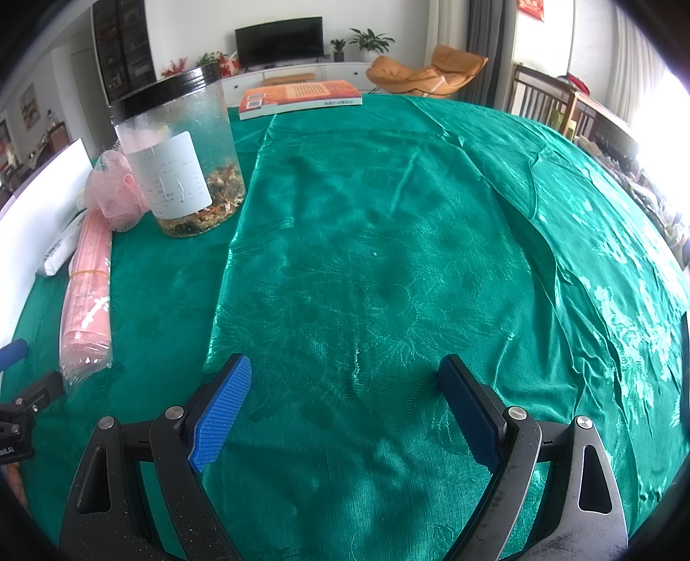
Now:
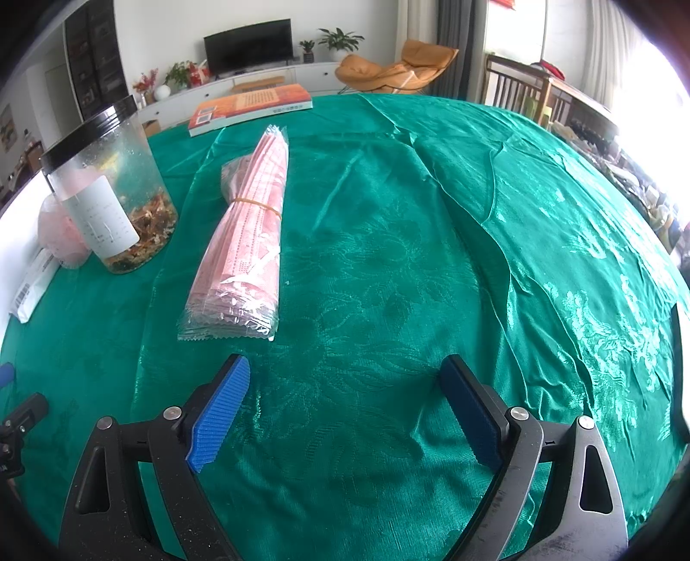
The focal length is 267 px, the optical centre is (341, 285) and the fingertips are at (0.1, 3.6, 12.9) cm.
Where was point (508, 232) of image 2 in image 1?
[549, 232]
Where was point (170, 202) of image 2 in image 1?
[239, 173]
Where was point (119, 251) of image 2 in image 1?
[187, 213]
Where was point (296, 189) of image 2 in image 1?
[366, 175]
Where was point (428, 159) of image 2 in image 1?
[478, 161]
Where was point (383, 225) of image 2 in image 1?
[450, 214]
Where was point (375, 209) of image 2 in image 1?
[442, 199]
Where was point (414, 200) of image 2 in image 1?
[472, 196]
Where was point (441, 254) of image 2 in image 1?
[500, 243]
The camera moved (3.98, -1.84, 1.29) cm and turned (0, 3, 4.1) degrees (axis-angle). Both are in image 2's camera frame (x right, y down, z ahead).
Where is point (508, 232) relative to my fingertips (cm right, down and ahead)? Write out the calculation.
Same point in image 1: (549, 232)
Lens distortion: too large to triangulate
Depth ≈ 16.7 cm
Right of the camera ≈ 12.5 cm
Down from the camera ≈ -3.9 cm
Offset = (right, down, depth) − fingertips = (12.5, -3.9, 16.7) − (0.1, 3.6, 12.9) = (12.4, -7.5, 3.8) cm
Between the fingers? no
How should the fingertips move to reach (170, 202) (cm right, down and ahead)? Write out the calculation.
Same point in image 1: (239, 173)
Lens distortion: too large to triangulate
Depth ≈ 17.7 cm
Right of the camera ≈ -13.9 cm
Down from the camera ≈ -6.8 cm
Offset = (right, down, depth) − fingertips = (-13.9, -6.8, 17.7) − (0.1, 3.6, 12.9) = (-14.0, -10.4, 4.8) cm
Between the fingers? no
